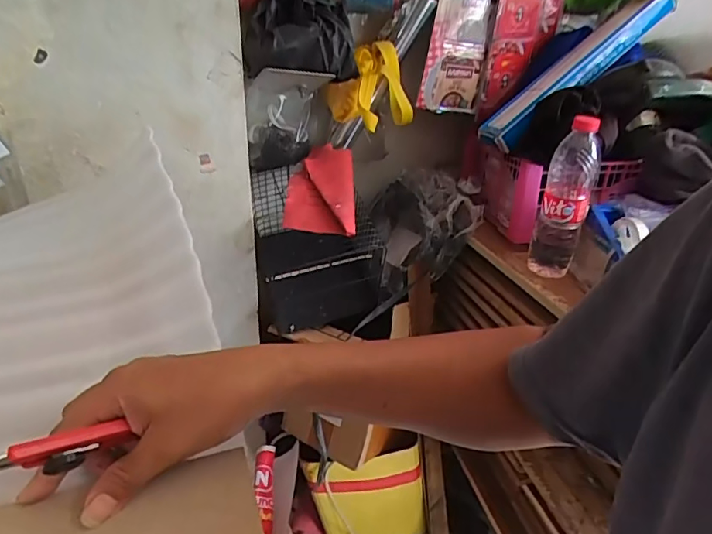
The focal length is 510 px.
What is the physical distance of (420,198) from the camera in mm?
891

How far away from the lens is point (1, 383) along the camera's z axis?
1.334 ft

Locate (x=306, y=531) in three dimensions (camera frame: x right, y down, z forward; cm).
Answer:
(-11.4, 61.6, 118.6)

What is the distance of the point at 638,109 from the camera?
2.445 ft

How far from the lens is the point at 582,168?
2.208ft

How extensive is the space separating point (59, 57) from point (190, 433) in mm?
513

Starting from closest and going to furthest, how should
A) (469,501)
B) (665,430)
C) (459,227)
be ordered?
(665,430) → (459,227) → (469,501)

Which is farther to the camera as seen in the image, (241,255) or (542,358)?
(241,255)

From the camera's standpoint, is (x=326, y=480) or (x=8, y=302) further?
(x=326, y=480)

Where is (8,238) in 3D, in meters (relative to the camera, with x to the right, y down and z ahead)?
(-0.375, -0.030, 0.549)

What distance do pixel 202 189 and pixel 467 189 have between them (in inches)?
16.80

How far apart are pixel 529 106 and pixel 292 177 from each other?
39.8 cm

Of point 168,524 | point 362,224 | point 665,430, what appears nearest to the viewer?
point 665,430

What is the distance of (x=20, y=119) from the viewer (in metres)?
0.623

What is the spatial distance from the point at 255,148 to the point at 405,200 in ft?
0.941

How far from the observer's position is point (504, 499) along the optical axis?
957mm

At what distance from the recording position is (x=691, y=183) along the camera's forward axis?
0.709m

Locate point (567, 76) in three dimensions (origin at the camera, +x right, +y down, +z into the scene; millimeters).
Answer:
(344, -310, 827)

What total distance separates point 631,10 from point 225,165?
2.186ft

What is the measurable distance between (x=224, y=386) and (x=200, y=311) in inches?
5.19

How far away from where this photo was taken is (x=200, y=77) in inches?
26.12

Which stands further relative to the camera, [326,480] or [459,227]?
[326,480]

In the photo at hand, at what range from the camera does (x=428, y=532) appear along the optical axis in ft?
3.793
